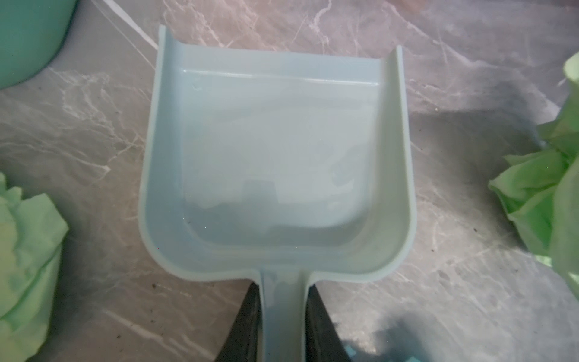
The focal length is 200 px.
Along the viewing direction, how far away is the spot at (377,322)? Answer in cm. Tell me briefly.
Around 11 centimeters.
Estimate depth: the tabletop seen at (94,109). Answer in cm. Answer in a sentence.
Its depth is about 12 centimeters.
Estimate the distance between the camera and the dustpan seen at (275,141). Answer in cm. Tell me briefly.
Somewhere near 12 centimeters.
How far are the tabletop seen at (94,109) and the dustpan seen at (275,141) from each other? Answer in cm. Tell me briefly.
Approximately 10 centimeters.
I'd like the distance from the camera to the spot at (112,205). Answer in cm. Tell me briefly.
Estimated at 11 centimeters.
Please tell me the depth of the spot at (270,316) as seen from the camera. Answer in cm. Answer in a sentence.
The depth is 8 centimeters.
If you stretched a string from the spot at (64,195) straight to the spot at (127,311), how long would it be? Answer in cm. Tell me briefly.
Around 7 centimeters.
